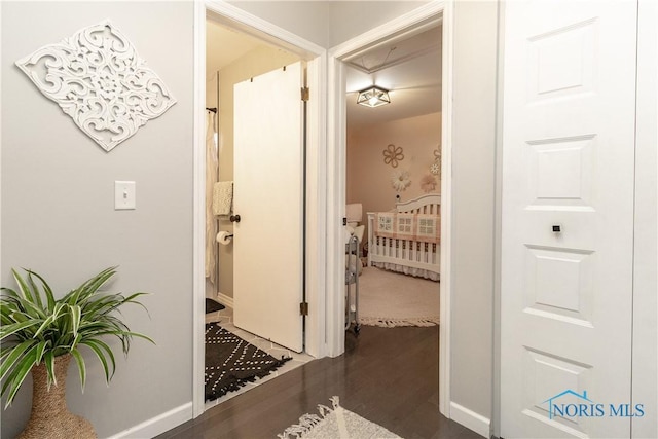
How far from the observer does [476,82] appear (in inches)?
63.2

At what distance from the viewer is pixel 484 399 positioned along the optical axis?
1.60 metres

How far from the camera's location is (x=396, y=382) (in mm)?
2061

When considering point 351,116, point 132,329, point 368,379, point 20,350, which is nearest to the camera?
point 20,350

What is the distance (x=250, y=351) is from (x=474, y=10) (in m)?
2.44

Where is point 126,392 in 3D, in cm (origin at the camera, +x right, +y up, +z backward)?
(-89, -76, -152)

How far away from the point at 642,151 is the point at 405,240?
3932mm

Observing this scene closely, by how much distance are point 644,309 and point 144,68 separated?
2.19 metres

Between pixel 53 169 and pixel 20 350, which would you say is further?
pixel 53 169

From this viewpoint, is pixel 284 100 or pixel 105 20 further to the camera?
pixel 284 100

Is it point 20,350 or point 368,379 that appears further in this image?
point 368,379

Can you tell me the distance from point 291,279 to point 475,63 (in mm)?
1741

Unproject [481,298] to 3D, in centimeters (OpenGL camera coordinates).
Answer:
(71, -37, -161)

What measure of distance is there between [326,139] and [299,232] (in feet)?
2.21

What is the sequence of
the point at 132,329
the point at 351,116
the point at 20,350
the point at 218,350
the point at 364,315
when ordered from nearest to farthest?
the point at 20,350, the point at 132,329, the point at 218,350, the point at 364,315, the point at 351,116

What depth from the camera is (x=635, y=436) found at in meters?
1.25

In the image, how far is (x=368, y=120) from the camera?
6.48 m

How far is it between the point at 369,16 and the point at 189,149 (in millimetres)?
1356

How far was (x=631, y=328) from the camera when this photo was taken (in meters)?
1.24

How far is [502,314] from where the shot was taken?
5.13ft

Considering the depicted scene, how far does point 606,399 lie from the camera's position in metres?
1.31

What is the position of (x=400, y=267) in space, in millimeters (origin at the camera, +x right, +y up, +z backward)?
(1084, -733, -5223)

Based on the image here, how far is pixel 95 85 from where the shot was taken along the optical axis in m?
1.39
